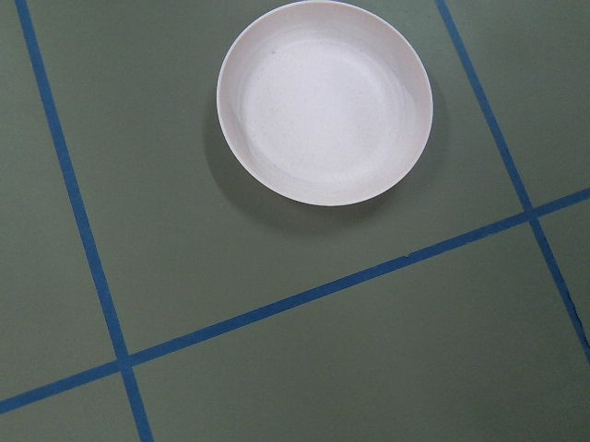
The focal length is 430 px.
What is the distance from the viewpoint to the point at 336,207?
0.41 m

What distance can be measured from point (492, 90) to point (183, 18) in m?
0.32

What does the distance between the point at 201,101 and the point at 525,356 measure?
38.9 centimetres

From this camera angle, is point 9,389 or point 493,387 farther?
point 493,387

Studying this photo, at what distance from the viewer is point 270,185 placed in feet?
1.22

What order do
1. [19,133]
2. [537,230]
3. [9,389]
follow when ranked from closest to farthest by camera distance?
[9,389], [19,133], [537,230]

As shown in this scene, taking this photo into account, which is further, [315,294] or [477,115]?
[477,115]

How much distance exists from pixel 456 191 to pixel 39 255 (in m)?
0.39

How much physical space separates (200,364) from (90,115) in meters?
0.25

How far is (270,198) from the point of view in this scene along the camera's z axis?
1.313 ft

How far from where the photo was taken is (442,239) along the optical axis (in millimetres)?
410

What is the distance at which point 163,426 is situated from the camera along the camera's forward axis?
1.192 feet

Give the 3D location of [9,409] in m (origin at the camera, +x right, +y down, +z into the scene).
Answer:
(-0.238, 0.156, 0.354)

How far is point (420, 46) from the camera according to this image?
43.9 centimetres

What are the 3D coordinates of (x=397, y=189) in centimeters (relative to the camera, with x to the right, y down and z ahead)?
(9.9, -3.3, 41.3)

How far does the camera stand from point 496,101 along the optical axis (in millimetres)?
438

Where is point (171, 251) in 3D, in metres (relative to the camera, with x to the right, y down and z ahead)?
(-0.111, 0.026, 0.385)

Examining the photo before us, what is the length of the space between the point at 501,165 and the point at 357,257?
17.5 cm

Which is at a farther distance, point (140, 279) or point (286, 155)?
point (286, 155)

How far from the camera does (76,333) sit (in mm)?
367

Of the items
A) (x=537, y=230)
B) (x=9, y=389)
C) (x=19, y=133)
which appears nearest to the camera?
(x=9, y=389)

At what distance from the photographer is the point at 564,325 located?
1.342 ft

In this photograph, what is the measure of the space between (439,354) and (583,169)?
9.56 inches
